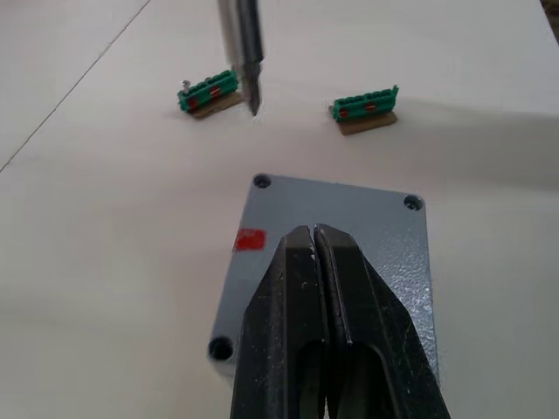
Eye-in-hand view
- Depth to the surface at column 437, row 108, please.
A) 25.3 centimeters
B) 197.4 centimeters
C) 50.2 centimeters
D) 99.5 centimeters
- A
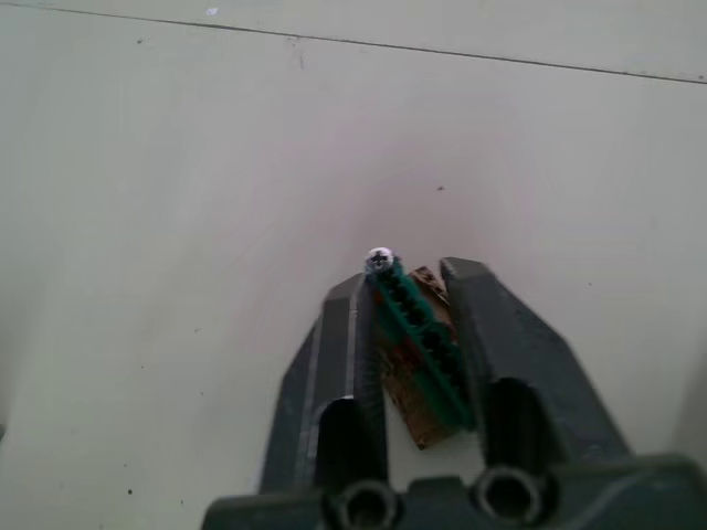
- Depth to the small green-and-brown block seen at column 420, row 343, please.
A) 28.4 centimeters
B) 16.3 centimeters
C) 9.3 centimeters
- C
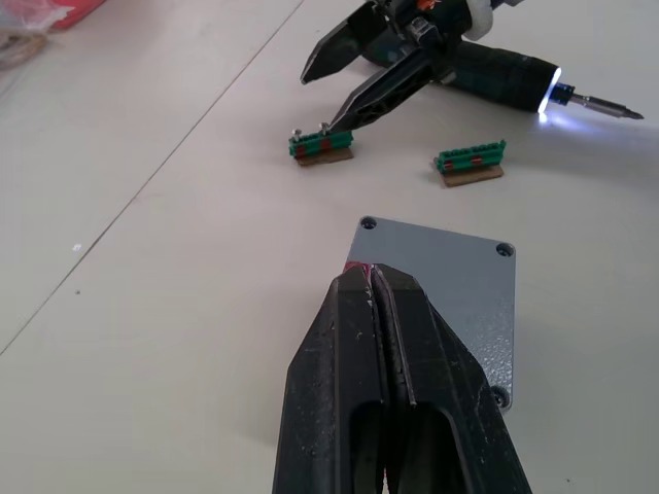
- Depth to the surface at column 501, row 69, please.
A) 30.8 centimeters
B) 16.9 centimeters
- A
